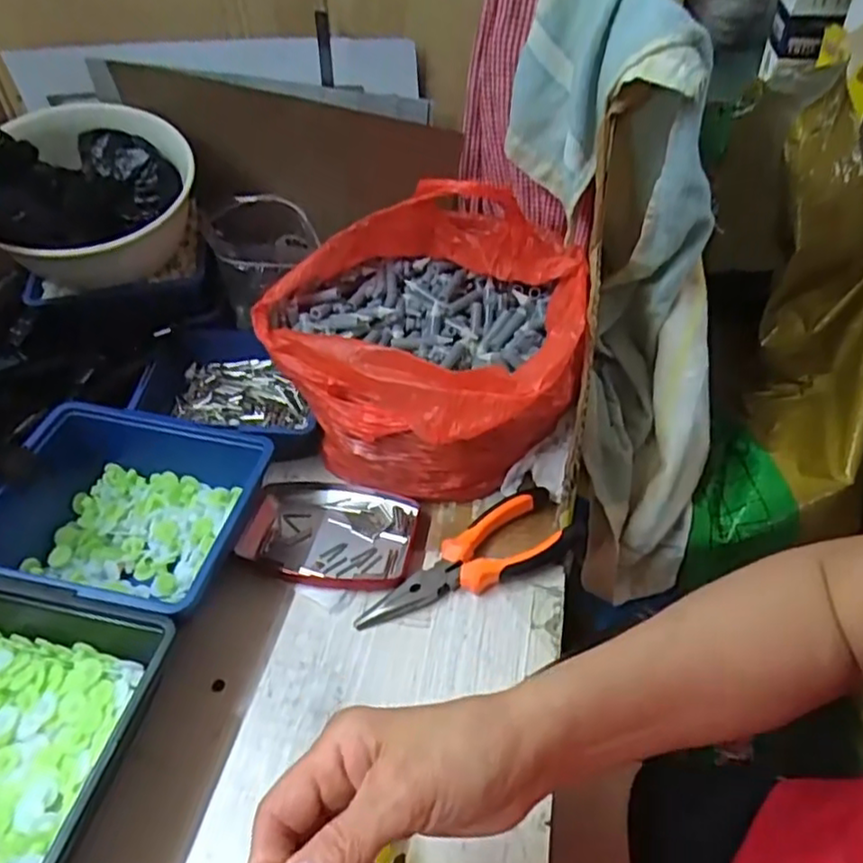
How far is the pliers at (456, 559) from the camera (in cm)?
45.4
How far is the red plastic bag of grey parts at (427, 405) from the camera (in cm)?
52.2
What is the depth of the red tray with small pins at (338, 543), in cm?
48.5
